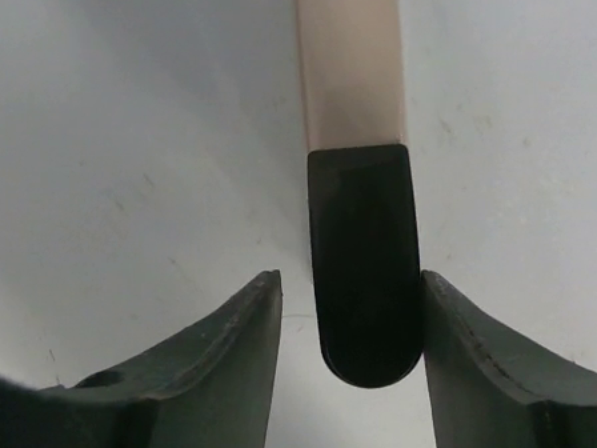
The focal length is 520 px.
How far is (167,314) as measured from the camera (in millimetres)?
205

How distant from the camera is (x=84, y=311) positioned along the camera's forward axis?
0.681 ft

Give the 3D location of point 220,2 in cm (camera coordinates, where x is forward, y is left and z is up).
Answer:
(17.0, 2.5, 7.1)

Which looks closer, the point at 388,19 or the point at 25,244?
the point at 388,19

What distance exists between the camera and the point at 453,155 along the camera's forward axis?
178mm

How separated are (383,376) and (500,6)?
4.83 inches

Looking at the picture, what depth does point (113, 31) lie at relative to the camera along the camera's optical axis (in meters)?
0.176

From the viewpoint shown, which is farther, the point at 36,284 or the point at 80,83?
the point at 36,284

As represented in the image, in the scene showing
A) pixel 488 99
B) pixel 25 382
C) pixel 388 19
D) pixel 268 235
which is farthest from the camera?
pixel 25 382

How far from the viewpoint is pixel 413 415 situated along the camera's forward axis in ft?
0.691

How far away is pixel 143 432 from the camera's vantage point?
5.6 cm

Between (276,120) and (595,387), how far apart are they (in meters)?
0.136

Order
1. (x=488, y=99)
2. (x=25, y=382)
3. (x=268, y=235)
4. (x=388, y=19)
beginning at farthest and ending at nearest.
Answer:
(x=25, y=382), (x=268, y=235), (x=488, y=99), (x=388, y=19)

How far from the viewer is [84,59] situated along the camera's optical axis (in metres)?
0.179

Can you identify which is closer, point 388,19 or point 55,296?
point 388,19

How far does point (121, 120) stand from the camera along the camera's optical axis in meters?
0.184

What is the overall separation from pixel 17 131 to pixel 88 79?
0.032 m

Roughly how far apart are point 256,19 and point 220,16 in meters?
0.012

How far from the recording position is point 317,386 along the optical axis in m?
0.210

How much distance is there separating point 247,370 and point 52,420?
2.47 inches

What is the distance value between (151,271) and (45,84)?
7.3 centimetres

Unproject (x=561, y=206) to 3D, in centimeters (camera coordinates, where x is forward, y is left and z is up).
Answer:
(18.0, -9.6, 0.7)

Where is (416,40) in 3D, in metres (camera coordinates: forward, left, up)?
(0.169, -0.039, 0.061)
